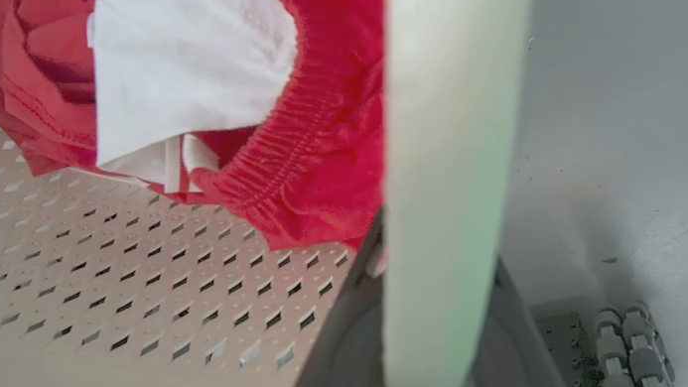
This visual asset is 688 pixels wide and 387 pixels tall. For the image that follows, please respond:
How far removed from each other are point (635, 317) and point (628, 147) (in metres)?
0.081

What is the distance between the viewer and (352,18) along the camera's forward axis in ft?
0.513

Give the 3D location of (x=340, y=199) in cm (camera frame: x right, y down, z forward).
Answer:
(-0.1, 0.2, 17.2)

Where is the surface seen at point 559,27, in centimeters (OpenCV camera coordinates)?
(8.5, -6.7, 18.4)

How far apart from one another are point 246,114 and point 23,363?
0.369 feet

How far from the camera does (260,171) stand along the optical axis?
0.561 feet

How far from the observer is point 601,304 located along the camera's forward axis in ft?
0.721

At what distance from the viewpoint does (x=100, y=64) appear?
0.179 meters

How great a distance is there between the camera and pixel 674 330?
21.1 centimetres

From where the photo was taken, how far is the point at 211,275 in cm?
20.0

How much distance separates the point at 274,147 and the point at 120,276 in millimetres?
95

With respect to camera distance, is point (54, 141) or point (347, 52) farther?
point (54, 141)

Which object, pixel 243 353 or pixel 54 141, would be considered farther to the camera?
pixel 54 141

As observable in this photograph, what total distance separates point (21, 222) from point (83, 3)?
0.112 metres

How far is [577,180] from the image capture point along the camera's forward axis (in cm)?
20.5

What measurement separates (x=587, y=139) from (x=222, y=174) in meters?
0.146

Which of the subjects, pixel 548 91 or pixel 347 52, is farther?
pixel 548 91

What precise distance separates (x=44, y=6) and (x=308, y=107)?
0.432 feet

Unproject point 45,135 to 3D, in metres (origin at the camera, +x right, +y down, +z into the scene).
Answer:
(-0.115, -0.023, 0.206)

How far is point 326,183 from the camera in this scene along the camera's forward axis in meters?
0.172

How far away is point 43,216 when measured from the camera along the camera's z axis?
9.97 inches
